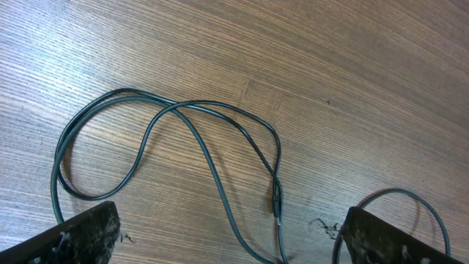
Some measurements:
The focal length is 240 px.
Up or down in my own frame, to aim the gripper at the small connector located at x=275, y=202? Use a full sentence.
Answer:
To aim directly at the small connector located at x=275, y=202, the end effector must shift, in its own frame, down.
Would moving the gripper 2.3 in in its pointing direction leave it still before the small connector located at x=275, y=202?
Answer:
yes
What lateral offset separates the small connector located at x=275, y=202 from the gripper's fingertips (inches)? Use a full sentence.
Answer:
The left/right gap between the gripper fingers and the small connector located at x=275, y=202 measures 1.6 in to the right.
